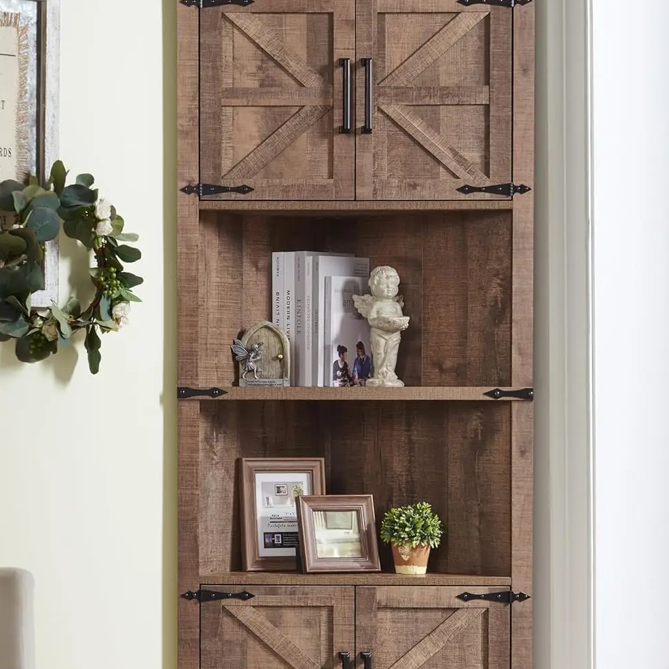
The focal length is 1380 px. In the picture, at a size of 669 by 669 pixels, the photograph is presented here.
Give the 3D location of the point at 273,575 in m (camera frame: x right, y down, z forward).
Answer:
(-0.14, 0.55, 3.16)

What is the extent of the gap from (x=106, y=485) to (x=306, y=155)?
2.89 feet

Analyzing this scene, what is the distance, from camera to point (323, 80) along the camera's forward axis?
318 centimetres

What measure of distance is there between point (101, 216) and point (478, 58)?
94 centimetres

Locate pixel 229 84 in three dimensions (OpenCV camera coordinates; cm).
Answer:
(-24, -57, 318)

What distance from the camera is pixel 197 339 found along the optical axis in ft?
10.5

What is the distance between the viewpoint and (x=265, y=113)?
10.4 feet

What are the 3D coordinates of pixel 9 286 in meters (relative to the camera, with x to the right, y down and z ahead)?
(-0.69, -0.10, 2.93)

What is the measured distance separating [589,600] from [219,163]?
1289 mm

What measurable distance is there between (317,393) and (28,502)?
0.69 metres

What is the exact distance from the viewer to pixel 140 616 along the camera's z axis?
3.16 meters

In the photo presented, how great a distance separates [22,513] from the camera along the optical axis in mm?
3022

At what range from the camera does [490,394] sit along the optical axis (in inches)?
124

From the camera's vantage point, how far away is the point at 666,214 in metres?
3.18

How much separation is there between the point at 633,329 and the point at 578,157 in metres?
0.41

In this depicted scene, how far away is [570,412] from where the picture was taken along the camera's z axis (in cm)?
311

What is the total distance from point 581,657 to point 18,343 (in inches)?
55.8

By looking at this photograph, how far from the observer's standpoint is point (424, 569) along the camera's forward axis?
3.23 m
